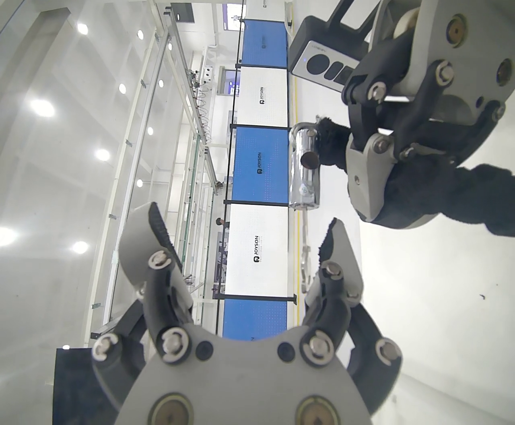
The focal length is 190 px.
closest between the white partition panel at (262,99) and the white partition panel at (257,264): The white partition panel at (257,264)
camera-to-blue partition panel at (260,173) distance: 3218 millimeters
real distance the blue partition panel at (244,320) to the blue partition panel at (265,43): 5180 millimeters
